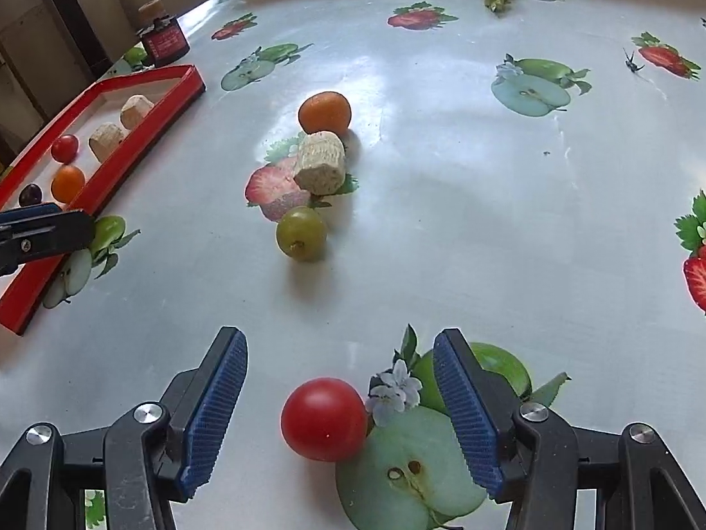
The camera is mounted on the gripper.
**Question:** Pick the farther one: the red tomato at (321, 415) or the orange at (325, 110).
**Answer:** the orange

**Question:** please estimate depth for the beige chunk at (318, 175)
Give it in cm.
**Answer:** approximately 21.6 centimeters

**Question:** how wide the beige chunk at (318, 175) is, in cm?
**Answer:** approximately 2.8 centimeters

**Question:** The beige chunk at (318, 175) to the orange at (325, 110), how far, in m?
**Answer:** approximately 0.055 meters

